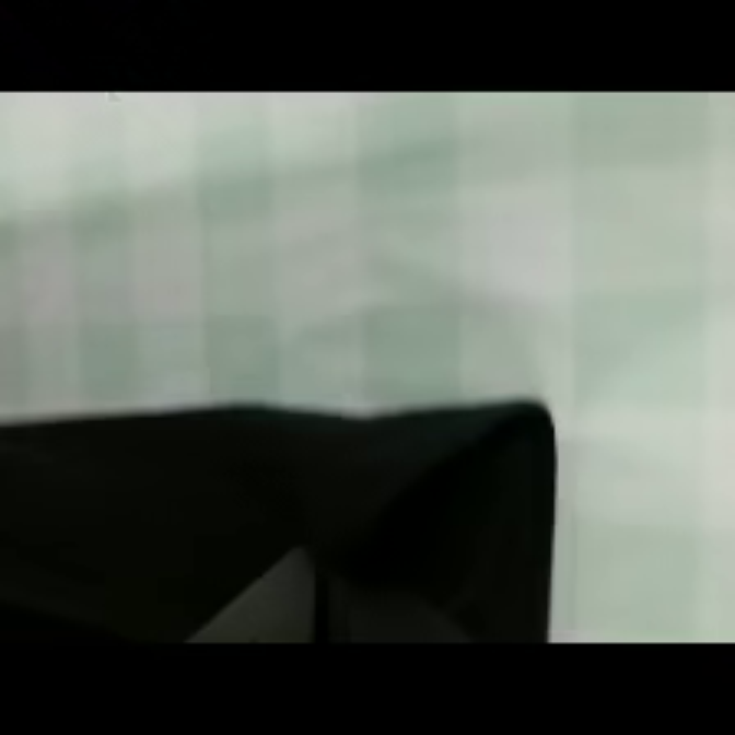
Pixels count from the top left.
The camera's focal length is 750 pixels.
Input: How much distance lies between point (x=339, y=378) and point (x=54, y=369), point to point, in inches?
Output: approximately 6.6 in
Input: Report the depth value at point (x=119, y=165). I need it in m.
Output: approximately 0.347 m
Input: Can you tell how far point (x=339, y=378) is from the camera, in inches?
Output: approximately 11.7 in
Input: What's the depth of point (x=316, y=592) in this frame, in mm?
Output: approximately 167 mm
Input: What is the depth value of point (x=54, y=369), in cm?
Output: approximately 38.3 cm
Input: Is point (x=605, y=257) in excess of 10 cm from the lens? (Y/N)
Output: Y
